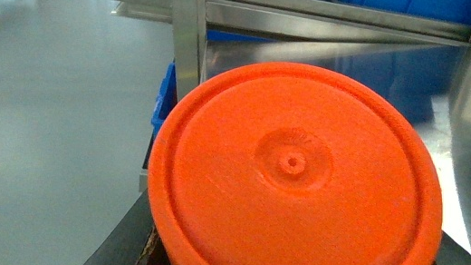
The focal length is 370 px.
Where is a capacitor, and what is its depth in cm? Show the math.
Pixel: (294, 178)
Edges: (148, 183), (438, 183)
Span in pixels = 438 − 148 = 290 px
Physical span ≈ 5.2 cm
Distance = focal length × physical span / span in pixels = 370 × 5.2 / 290 = 6.6 cm
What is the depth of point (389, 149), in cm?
6.7
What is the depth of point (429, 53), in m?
0.708
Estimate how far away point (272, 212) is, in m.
0.064
